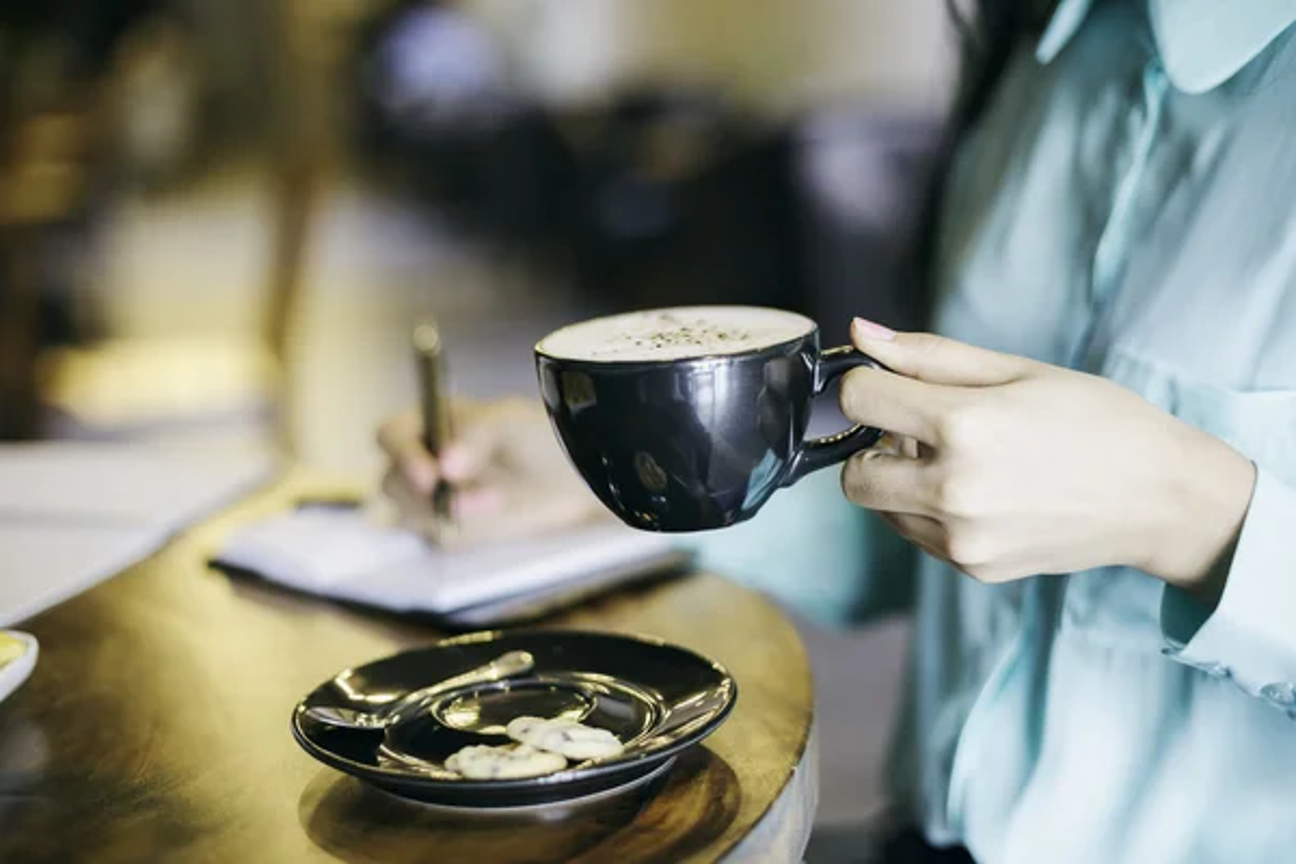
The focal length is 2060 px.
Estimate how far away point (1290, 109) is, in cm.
90.5
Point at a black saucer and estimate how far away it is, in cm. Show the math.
Location: (478, 713)
Edge pixels: (292, 731), (733, 692)
Size in the image = √((733 - 292)² + (731 - 692)²) = 443 px
Physical size ≈ 17.1 cm
Depth = focal length · physical size / size in the image = 2060 · 17.1 / 443 = 79.5 cm
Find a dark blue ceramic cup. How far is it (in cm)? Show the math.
Location: (696, 420)
Edge pixels: (554, 428), (873, 428)
Size in the image = 873 - 554 = 319 px
Physical size ≈ 12.0 cm
Depth = focal length · physical size / size in the image = 2060 · 12.0 / 319 = 77.5 cm
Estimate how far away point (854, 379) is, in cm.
77.4
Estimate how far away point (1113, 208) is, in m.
0.965
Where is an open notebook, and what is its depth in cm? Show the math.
Location: (443, 573)
Edge pixels: (219, 556), (677, 569)
Size in the image = √((677 - 219)² + (569 - 556)²) = 458 px
Physical size ≈ 22.1 cm
Depth = focal length · physical size / size in the image = 2060 · 22.1 / 458 = 99.4 cm
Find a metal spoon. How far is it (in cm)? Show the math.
Location: (420, 694)
Edge pixels: (307, 716), (534, 659)
Size in the image = √((534 - 307)² + (716 - 659)²) = 234 px
Physical size ≈ 9.0 cm
Depth = focal length · physical size / size in the image = 2060 · 9.0 / 234 = 79.2 cm
